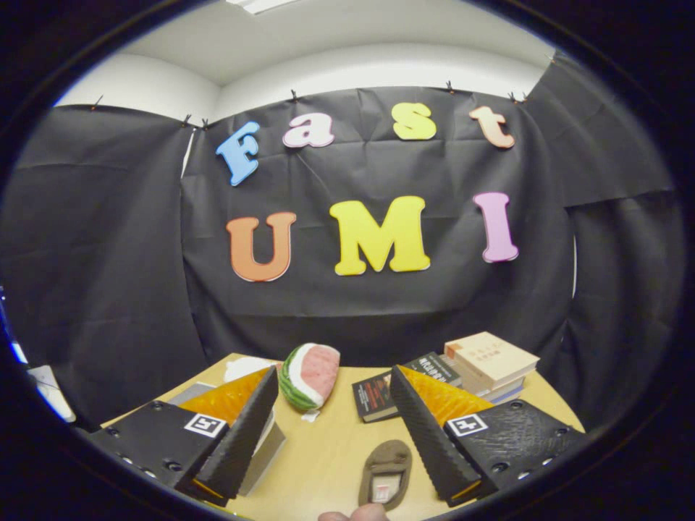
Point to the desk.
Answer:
(324,451)

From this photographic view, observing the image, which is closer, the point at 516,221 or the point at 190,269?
the point at 516,221

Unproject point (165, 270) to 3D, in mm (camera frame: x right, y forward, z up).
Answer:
(-851, 843, -48)

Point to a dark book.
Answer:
[376,396]

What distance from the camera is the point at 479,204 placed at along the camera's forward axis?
2.533 feet

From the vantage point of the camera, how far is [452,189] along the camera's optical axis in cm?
79.2

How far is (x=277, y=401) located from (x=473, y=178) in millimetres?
1126

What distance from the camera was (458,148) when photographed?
78.0 cm

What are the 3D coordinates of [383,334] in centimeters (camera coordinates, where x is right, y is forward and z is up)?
(13.3, 81.4, -31.3)

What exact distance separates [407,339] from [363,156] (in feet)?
2.72

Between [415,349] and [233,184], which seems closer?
[415,349]

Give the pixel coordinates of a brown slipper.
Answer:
(386, 474)

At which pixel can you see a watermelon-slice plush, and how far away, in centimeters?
(309,375), 52.1 centimeters

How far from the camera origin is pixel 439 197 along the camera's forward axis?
2.627 ft

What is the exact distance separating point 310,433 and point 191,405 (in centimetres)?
49.3

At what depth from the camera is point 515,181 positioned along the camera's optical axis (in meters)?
0.73

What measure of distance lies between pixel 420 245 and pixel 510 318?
1.709ft

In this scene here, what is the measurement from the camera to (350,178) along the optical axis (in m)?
0.86

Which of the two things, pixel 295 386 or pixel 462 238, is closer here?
pixel 295 386

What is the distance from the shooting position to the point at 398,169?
823 millimetres

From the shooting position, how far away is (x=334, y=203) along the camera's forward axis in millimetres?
868
